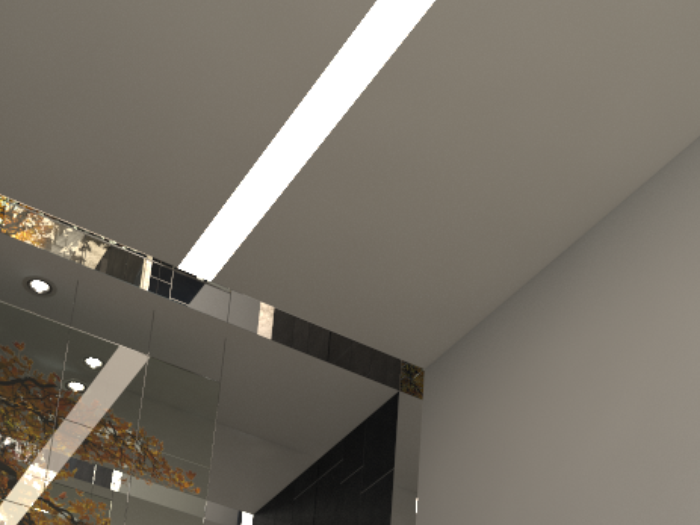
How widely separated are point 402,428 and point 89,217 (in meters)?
2.20

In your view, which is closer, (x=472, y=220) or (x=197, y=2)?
(x=197, y=2)

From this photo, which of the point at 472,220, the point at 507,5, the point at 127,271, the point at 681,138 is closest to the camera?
the point at 507,5

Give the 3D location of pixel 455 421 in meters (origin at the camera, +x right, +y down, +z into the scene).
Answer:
(0.60, 0.87, 7.59)

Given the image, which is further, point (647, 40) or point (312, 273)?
point (312, 273)

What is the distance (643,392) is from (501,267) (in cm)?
150

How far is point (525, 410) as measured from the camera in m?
6.95

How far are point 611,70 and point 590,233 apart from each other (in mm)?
1033

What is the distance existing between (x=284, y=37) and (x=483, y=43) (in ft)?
2.82

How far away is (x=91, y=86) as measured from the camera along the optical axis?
261 inches

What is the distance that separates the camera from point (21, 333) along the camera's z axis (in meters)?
7.42

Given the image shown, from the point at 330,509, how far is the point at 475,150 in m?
2.96

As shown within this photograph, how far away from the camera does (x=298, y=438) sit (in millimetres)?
8960

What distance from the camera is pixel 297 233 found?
24.0ft

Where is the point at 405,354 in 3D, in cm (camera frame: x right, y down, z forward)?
(33, 53, 810)

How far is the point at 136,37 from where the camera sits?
6.39 m

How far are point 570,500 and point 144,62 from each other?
2758mm

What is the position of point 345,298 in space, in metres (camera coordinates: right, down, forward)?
(-0.03, 0.20, 7.72)

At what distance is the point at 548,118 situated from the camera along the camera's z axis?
21.4 ft

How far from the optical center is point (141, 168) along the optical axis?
277 inches

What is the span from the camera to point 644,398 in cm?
605

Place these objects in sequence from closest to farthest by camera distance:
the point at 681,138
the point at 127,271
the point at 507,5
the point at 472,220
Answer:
the point at 507,5 < the point at 681,138 < the point at 472,220 < the point at 127,271
